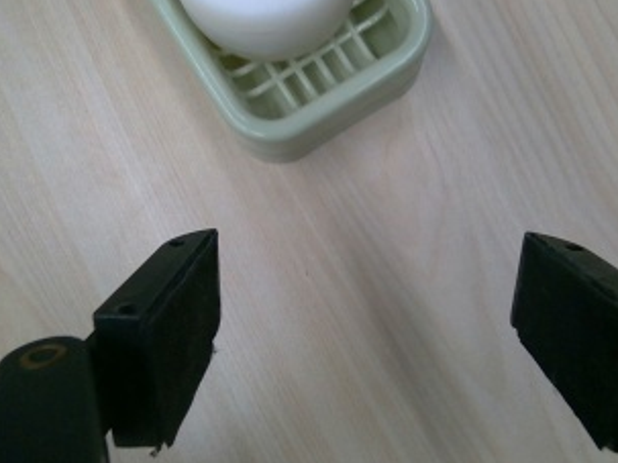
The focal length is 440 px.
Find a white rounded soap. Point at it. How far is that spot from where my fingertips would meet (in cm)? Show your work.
Where the fingertips would meet: at (358, 258), depth ≈ 11.2 cm
White rounded soap: at (268, 19), depth ≈ 13.8 cm
Ahead = object depth − fingertip depth = 13.8 − 11.2 = 2.6 cm
Right of the fingertips ≈ -2.6 cm
Down from the fingertips ≈ -7.3 cm
Straight-line distance = √(ahead² + right² + down²) = √(2.6² + (-2.6)² + (-7.3)²) = 8.2 cm
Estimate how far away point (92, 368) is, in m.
0.065
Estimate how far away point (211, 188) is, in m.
0.186
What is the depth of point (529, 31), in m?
0.186
